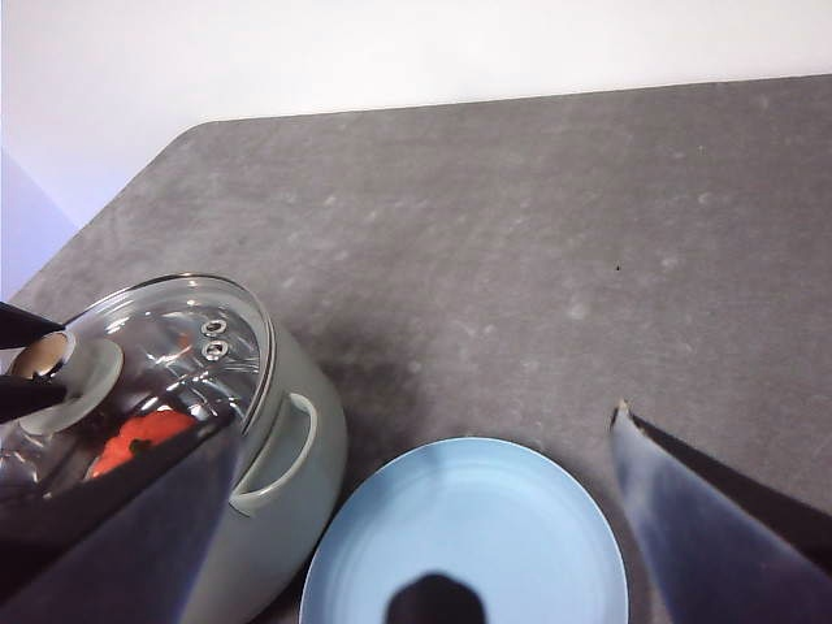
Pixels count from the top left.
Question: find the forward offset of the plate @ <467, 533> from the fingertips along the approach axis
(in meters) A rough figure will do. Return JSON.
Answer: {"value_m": 0.20}

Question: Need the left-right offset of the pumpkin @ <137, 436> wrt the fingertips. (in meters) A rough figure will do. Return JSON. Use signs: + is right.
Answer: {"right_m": -0.20}

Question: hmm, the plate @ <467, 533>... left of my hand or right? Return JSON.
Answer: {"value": "right"}

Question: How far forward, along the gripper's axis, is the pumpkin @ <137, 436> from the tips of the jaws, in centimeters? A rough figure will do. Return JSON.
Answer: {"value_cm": 23}

